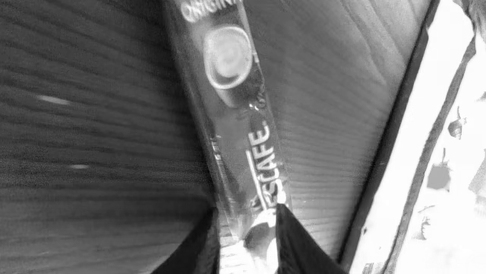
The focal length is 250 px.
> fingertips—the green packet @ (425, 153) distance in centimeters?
The gap is 18.2 cm.
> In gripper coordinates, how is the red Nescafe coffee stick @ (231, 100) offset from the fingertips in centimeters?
0.2 cm left, 5.0 cm up and 0.1 cm back, relative to the hand.
